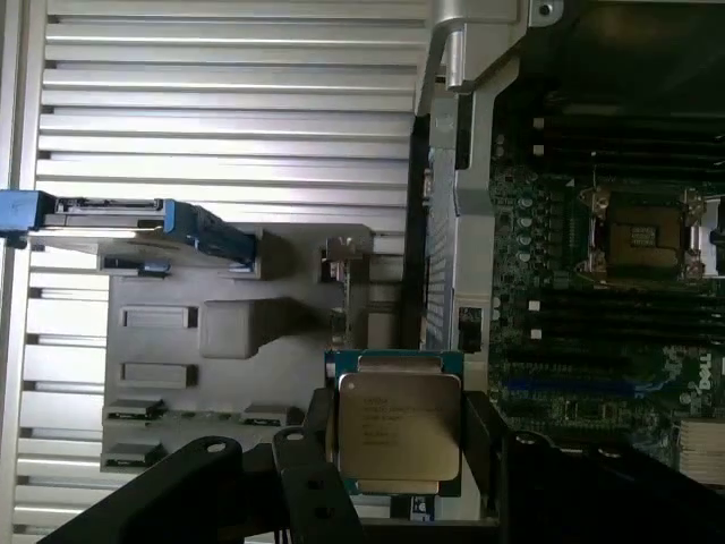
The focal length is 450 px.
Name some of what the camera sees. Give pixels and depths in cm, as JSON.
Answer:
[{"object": "cpu", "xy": [399, 428], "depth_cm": 13.6}]

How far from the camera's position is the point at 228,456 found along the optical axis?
0.094 metres

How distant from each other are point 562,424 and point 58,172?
0.467 m

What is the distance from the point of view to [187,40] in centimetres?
38.4

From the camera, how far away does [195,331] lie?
1.194 ft

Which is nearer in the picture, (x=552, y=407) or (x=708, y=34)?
(x=708, y=34)

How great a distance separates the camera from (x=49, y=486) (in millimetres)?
374

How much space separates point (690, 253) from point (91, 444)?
1.655 feet

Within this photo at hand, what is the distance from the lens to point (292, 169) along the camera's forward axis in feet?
1.225

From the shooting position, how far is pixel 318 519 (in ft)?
0.235

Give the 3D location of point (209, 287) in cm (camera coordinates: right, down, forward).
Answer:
(-12.5, 0.8, 36.5)

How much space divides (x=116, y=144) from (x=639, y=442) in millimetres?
489

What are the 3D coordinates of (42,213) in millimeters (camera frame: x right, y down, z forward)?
(-158, -31, 218)

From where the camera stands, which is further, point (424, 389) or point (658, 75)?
point (658, 75)

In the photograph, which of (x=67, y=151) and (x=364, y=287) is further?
(x=67, y=151)

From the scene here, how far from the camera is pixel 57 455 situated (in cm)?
37.4

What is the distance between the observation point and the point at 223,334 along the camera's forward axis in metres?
0.225

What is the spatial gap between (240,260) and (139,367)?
0.132 metres
